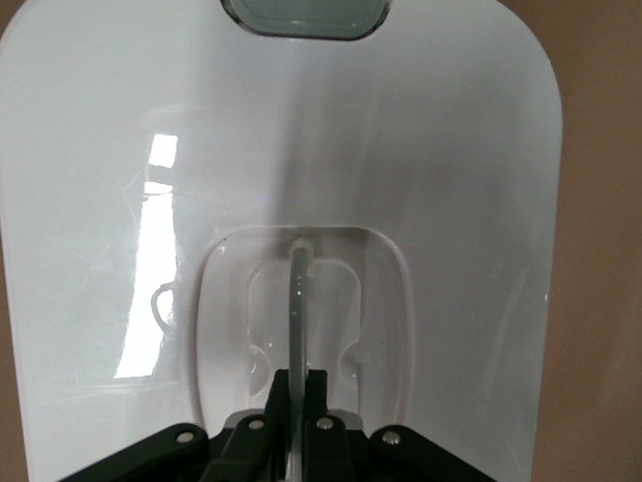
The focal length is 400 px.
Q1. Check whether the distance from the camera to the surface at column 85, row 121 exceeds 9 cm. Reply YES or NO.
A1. YES

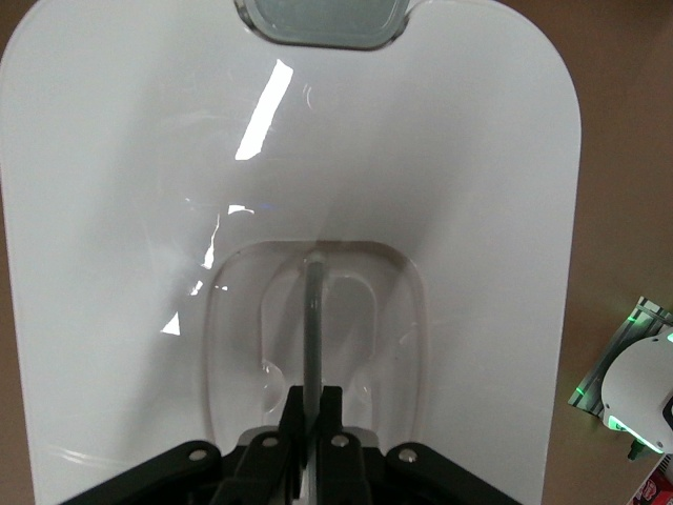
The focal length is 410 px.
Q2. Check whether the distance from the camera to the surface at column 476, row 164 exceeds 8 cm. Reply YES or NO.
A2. YES

